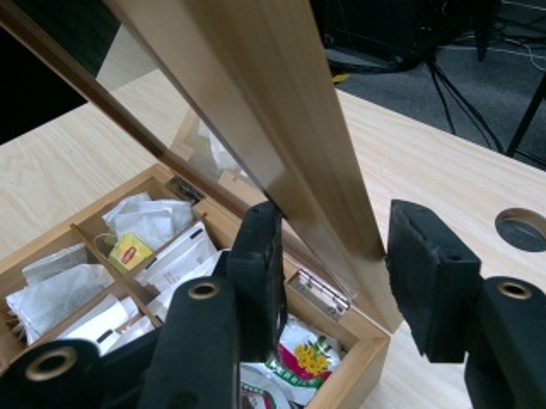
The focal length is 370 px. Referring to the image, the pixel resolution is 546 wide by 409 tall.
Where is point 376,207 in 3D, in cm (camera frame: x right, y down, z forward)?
(10.0, 0.2, 34.9)

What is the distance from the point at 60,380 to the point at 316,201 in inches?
2.06

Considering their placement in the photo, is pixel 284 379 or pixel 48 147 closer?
pixel 284 379

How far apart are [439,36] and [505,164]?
1.581m

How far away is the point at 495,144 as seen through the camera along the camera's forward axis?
1279 mm

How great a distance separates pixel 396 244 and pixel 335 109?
4.8cm

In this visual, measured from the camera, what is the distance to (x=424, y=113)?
4.751 ft

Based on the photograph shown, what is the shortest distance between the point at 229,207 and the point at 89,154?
283 mm

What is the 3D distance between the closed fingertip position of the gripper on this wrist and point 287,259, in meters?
0.125

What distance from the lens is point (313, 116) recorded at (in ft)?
0.208

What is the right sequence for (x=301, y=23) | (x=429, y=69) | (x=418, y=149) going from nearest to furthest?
(x=301, y=23)
(x=418, y=149)
(x=429, y=69)

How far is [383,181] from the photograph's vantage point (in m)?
0.372

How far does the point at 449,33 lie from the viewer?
172.1cm

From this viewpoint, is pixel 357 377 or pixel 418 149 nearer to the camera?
pixel 357 377

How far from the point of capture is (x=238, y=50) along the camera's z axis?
50 millimetres

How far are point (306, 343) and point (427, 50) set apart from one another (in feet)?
5.894

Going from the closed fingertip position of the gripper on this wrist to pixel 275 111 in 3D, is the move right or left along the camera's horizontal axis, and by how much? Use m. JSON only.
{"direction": "left", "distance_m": 0.018}

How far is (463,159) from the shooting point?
0.378m

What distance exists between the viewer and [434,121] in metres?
1.408

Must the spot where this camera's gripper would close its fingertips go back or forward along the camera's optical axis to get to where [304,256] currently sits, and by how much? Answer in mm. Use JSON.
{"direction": "forward", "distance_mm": 119}

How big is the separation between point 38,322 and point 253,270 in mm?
213

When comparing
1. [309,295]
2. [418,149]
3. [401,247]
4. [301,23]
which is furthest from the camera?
[418,149]

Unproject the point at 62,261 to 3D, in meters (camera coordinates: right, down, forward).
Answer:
(-0.146, 0.040, 0.269)

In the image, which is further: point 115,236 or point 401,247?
point 115,236

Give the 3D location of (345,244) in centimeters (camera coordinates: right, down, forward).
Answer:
(1.9, 1.0, 9.2)

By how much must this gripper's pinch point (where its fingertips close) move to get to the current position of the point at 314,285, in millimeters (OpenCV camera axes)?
(7, 40, 108)

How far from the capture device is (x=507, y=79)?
1.536 m
